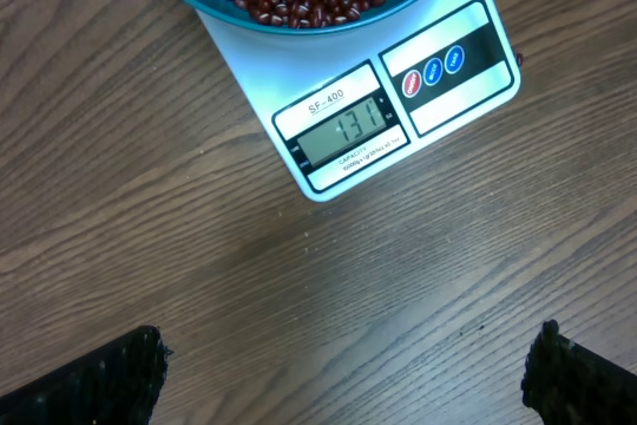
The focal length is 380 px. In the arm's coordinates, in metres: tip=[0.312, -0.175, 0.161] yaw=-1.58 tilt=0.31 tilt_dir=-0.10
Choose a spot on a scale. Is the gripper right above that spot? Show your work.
Scale: pixel (394, 100)
Spot straight below the gripper: (345, 226)
Gap right in the picture ~ 0.029 m
Gap up in the picture ~ 0.081 m
Picture right, in the arm's axes = (cos(yaw), sin(yaw)) = (cos(-1.58), sin(-1.58)) = (-0.009, -1.000)
Picture up, in the arm's axes = (-sin(yaw), cos(yaw)) = (1.000, -0.009)
Move = gap right * picture right + gap up * picture up = 0.029 * (-0.009, -1.000) + 0.081 * (1.000, -0.009) = (0.081, -0.030) m
Goal = tip + move = (0.312, -0.175) + (0.081, -0.030) = (0.393, -0.205) m
Distance to move = sqrt(0.081**2 + (-0.030)**2) = 0.086 m
Lined up (within 0.02 m)? 0.086 >= 0.02, so no
